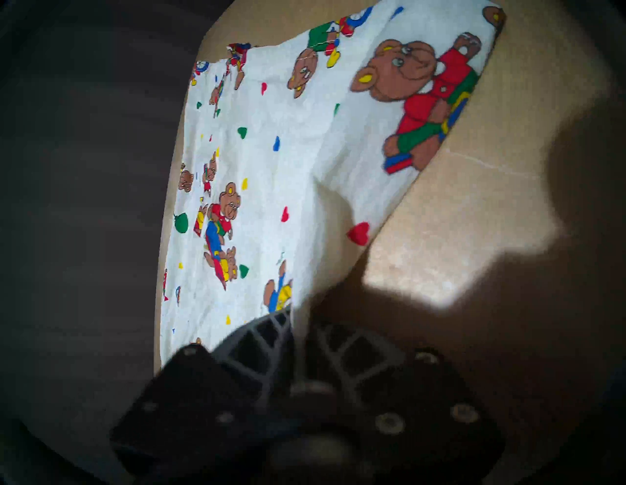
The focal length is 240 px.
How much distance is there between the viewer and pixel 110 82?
65.3cm

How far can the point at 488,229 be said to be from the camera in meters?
0.06

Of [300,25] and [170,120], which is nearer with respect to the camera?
[300,25]

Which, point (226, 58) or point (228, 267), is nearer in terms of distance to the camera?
point (228, 267)

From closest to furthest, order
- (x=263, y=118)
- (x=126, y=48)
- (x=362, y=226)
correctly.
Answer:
1. (x=362, y=226)
2. (x=263, y=118)
3. (x=126, y=48)

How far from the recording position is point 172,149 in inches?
34.50

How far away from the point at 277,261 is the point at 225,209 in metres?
0.09

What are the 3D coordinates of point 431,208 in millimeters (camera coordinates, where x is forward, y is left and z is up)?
(76, -40, 11)

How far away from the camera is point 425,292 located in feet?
0.25

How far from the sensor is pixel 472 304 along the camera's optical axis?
65mm

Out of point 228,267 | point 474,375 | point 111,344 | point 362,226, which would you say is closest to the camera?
point 474,375

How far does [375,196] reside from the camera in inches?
3.48

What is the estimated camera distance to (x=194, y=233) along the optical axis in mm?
267

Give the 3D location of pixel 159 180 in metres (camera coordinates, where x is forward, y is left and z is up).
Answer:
(0.886, 0.593, 0.238)

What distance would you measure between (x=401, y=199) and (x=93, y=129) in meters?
1.05

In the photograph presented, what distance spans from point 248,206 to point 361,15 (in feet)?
0.43

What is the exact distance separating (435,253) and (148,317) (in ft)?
4.32

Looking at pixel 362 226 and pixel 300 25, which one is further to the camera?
pixel 300 25

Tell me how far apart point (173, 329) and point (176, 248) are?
0.12 meters

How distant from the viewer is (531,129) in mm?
53

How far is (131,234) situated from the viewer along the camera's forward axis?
891 mm

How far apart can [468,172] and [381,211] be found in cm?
3.2

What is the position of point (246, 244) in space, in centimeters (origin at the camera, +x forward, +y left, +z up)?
(17.0, 4.6, -0.3)
